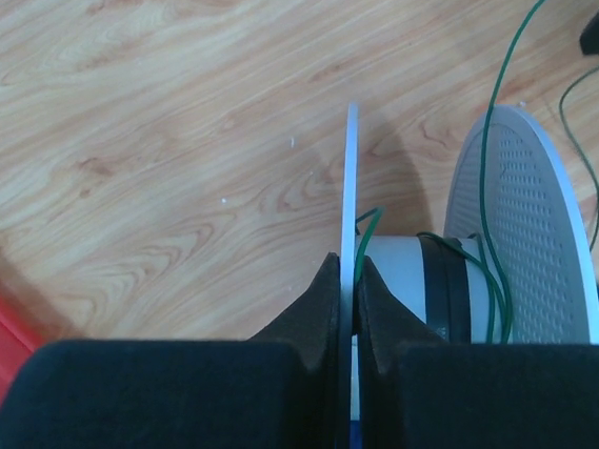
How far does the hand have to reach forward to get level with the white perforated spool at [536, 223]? Estimated 0.012 m.
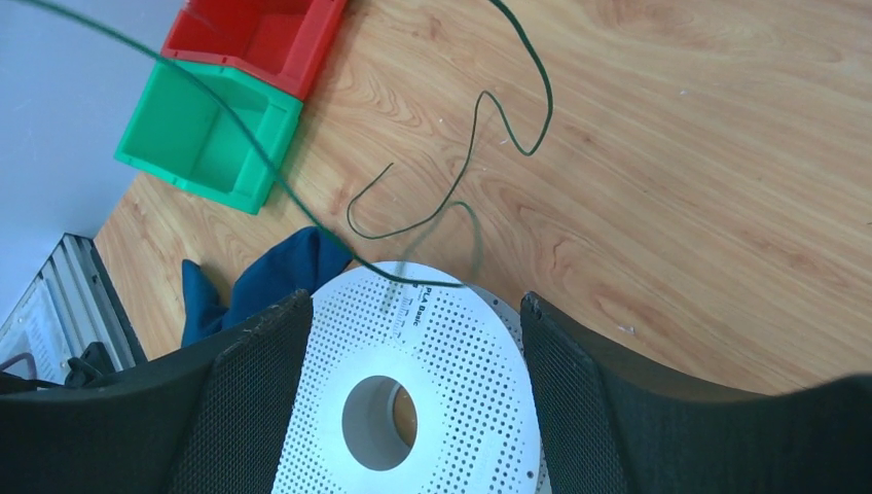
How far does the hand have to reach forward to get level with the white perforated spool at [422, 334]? Estimated 0.050 m.
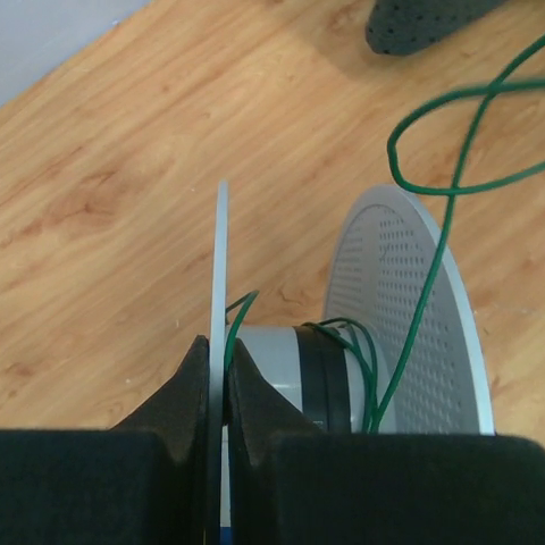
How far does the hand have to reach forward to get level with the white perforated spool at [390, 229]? Estimated 0.051 m.
